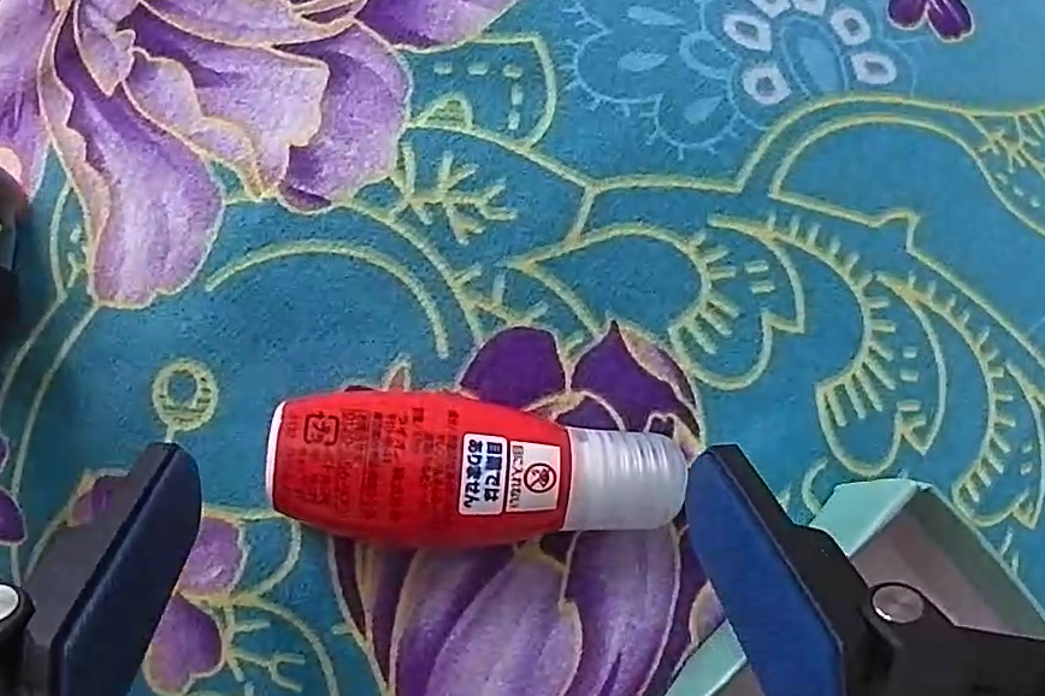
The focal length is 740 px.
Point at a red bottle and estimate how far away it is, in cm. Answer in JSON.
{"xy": [364, 465], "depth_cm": 12.1}
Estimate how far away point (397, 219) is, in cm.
15.0
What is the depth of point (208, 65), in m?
0.162
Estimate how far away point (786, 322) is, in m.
0.144
